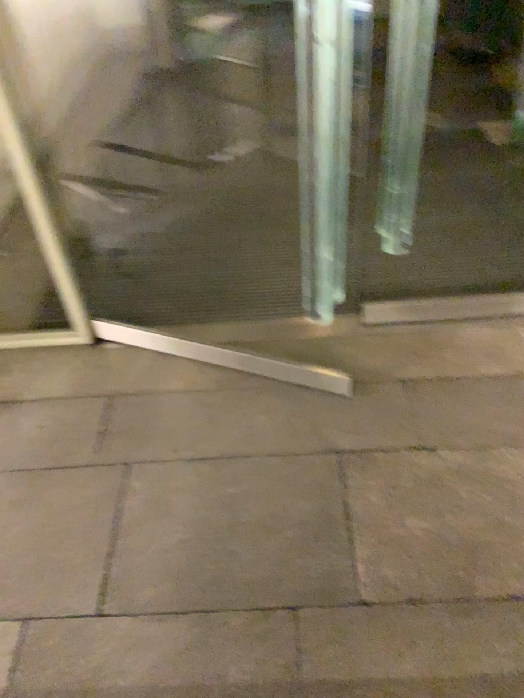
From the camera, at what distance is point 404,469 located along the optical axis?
2.05 meters

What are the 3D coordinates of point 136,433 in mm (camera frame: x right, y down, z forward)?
(-480, 355, 2252)

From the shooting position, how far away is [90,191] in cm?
391

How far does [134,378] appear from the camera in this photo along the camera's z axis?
2.48m

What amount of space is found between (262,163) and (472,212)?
1468 mm

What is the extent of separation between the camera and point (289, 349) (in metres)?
2.56

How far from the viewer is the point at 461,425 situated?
2178 millimetres

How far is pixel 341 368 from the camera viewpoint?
8.03ft

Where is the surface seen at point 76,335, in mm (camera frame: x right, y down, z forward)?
(-811, -27, 2568)

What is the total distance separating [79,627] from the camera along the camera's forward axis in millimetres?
1697

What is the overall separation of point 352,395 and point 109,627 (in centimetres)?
120

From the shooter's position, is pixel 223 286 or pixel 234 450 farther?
pixel 223 286

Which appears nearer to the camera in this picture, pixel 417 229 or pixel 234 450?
pixel 234 450

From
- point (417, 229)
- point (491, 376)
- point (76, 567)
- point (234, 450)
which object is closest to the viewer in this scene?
point (76, 567)

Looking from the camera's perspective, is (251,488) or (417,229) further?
(417,229)

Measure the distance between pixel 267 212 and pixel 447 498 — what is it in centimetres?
212

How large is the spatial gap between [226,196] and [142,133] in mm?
1384

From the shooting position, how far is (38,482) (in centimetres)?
210

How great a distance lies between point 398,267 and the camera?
9.84 feet

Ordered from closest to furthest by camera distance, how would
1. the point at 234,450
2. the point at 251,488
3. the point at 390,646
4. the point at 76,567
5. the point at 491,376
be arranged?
the point at 390,646 < the point at 76,567 < the point at 251,488 < the point at 234,450 < the point at 491,376

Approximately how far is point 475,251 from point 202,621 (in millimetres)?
2285

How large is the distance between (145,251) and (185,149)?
4.53 feet

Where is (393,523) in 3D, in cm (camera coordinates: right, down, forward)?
(43, 59, 189)
